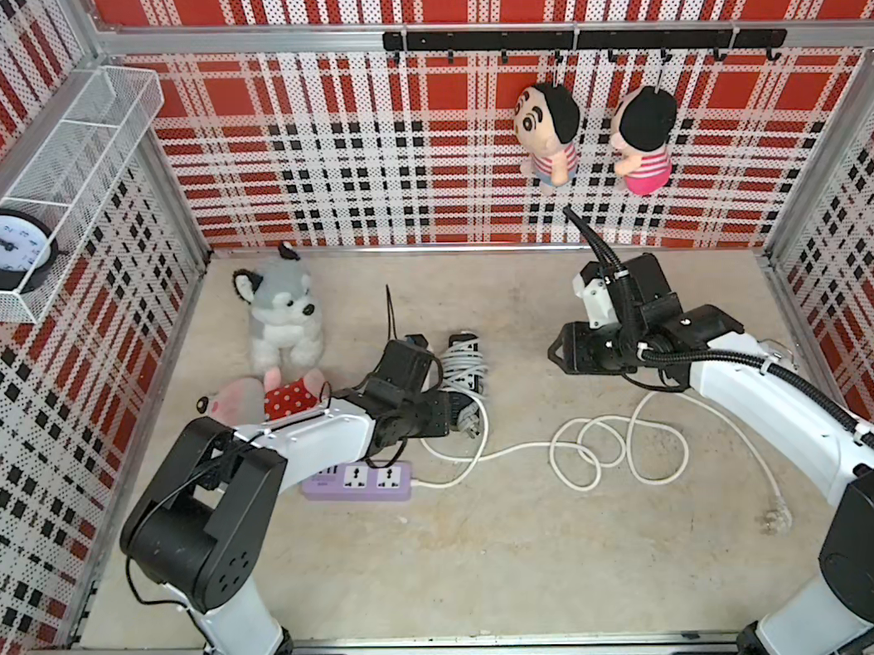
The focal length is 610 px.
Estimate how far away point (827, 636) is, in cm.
55.7
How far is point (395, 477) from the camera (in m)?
0.90
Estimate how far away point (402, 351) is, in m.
0.75
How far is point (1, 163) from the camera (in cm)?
74.3
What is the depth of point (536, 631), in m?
0.79
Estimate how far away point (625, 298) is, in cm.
66.8
